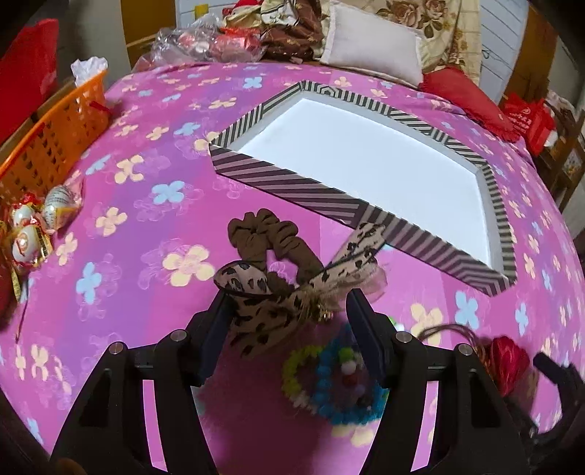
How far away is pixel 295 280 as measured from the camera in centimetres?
16.4

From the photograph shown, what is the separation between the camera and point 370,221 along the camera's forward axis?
17.2 cm

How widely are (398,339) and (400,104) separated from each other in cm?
44.1

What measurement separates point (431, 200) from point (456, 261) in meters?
0.095

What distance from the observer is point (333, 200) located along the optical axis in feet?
0.566

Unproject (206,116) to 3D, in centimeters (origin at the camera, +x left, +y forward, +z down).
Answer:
(12.6, 29.0, -18.8)

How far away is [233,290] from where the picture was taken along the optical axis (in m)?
0.113

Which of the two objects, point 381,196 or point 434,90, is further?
point 434,90

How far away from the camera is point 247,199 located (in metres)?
0.203

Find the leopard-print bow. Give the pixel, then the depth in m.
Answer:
(278, 300), 0.125 m

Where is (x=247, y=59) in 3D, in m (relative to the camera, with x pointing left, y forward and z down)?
(0.130, 0.531, -0.561)

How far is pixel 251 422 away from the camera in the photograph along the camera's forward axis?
108 millimetres

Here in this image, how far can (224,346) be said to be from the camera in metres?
0.135

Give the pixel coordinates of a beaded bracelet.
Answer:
(329, 384)

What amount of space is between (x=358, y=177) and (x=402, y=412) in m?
0.220

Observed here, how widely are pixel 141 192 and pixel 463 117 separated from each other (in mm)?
788

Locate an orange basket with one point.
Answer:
(48,146)

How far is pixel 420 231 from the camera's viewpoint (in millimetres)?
150

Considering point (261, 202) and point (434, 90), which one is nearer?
point (261, 202)

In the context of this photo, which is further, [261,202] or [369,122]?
[369,122]

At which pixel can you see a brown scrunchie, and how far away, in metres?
(269,238), 0.161 metres
